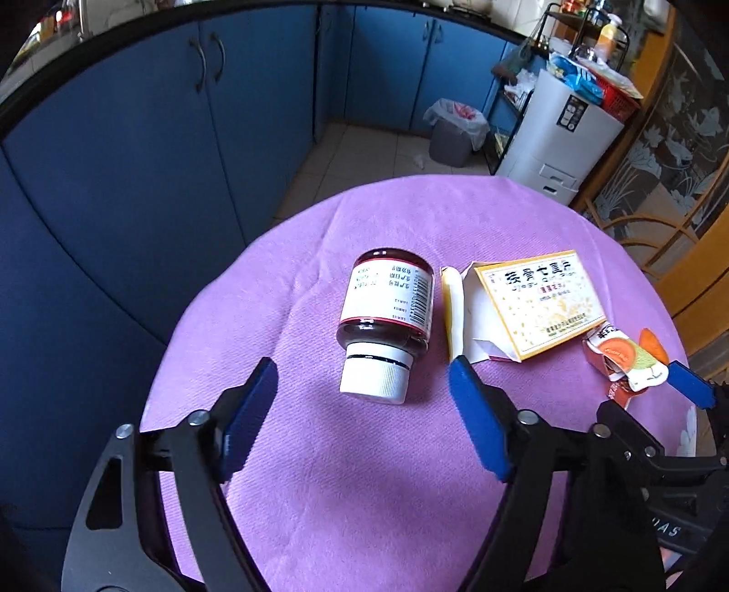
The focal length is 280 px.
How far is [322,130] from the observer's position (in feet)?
4.096

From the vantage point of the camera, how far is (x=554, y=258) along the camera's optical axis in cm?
15.9

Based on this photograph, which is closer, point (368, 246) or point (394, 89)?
point (368, 246)

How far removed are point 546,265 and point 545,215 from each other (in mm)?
106

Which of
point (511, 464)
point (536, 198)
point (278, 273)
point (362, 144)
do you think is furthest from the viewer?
point (362, 144)

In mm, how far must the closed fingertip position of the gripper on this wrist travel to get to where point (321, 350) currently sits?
26

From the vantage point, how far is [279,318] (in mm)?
150

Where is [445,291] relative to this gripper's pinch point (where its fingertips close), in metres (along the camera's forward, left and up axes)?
(0.019, -0.045, 0.036)

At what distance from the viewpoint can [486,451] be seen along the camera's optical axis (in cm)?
7.0

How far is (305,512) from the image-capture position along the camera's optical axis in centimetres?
9.9

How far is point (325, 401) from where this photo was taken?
129 mm

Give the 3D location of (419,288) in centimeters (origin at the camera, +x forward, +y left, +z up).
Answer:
(12.1, -2.4, 0.2)

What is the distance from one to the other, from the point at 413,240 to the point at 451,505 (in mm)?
165

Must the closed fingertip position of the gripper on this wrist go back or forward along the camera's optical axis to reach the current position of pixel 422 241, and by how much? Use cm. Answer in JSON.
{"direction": "forward", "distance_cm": 5.7}

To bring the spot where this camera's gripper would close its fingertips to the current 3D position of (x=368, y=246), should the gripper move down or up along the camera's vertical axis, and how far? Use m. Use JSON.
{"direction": "up", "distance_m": 0.066}

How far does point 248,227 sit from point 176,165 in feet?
1.261

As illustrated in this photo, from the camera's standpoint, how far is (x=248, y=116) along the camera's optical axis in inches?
20.86

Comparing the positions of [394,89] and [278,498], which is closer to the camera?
[278,498]

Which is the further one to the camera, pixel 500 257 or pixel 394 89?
pixel 394 89

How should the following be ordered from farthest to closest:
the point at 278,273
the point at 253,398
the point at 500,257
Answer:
the point at 500,257, the point at 278,273, the point at 253,398

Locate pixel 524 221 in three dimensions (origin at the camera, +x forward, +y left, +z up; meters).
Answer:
(0.212, -0.141, 0.064)

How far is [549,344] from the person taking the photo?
12.9 centimetres

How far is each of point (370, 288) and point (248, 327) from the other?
73 mm

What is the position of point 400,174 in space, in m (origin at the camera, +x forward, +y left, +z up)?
(1.195, -0.166, 0.547)

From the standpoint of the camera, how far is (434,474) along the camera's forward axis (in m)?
0.115

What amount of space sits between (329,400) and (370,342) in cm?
4.1

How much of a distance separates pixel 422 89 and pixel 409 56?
0.646ft
